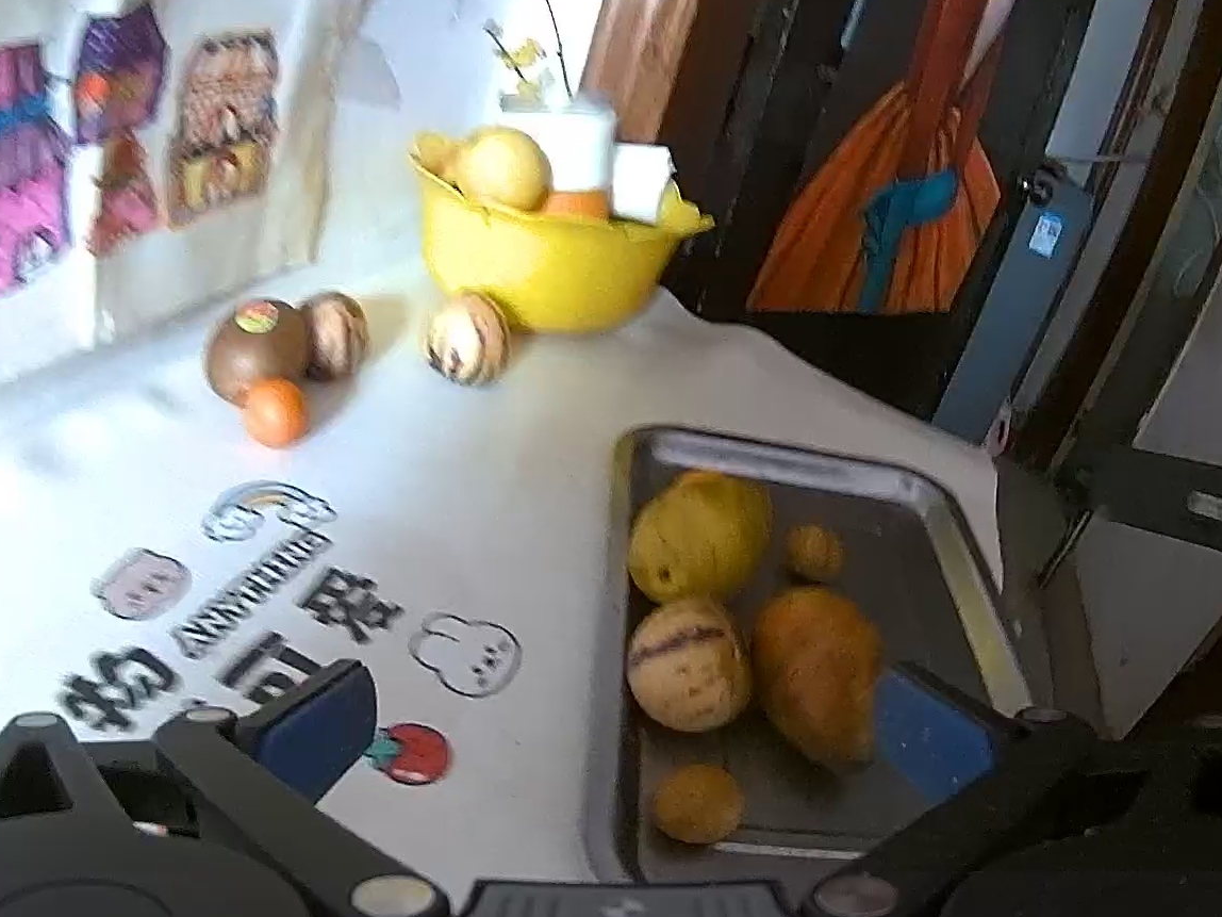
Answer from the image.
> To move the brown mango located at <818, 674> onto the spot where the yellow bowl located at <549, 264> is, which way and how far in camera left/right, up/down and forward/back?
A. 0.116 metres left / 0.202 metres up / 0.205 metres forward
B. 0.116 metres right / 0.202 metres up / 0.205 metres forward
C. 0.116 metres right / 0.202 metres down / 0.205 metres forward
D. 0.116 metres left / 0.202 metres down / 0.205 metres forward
A
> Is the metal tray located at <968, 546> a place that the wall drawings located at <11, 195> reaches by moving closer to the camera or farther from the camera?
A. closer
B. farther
B
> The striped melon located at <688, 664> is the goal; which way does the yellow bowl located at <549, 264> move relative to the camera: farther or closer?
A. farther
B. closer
B
